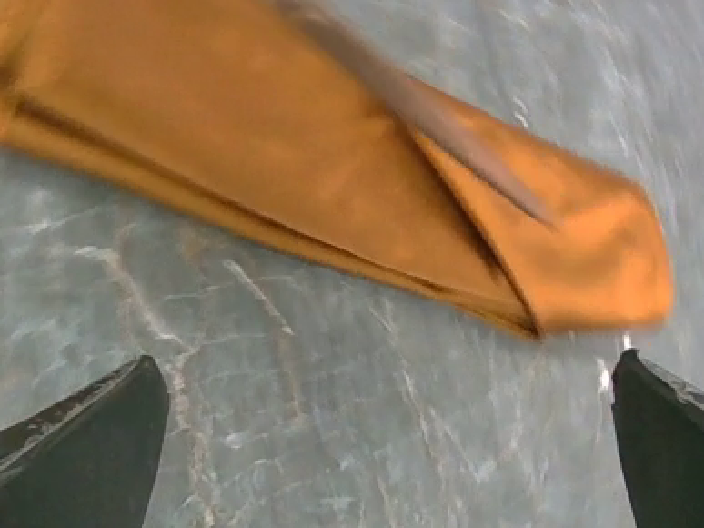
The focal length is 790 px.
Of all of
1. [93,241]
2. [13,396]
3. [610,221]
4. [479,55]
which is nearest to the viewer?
[13,396]

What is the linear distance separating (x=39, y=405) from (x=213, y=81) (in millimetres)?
110

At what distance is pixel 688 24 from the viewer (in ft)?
1.499

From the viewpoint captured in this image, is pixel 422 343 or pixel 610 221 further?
pixel 610 221

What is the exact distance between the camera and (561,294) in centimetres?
30.7

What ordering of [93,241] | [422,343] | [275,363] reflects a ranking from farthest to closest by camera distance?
[422,343], [275,363], [93,241]

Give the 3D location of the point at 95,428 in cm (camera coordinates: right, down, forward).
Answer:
(-3.7, 2.4, 11.5)

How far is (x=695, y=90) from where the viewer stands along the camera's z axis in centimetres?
44.4

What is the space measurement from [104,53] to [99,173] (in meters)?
0.034

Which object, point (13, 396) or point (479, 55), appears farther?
point (479, 55)

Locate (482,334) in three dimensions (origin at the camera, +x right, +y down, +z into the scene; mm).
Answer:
(53, 28, 316)

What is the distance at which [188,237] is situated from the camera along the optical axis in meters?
0.259

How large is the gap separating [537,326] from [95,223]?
17.1 centimetres

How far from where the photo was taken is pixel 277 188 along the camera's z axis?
25.1 cm

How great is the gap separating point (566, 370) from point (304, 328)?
129 mm

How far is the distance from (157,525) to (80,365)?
5.2cm

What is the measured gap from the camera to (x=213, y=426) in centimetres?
24.8

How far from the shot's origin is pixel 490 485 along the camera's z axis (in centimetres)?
30.1

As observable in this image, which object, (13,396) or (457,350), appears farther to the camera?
(457,350)

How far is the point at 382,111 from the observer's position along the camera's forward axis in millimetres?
291

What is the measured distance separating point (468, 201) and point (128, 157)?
12.2 centimetres

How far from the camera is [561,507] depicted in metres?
0.318

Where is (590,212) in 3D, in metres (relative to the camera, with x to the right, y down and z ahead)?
(0.099, -0.021, 0.320)
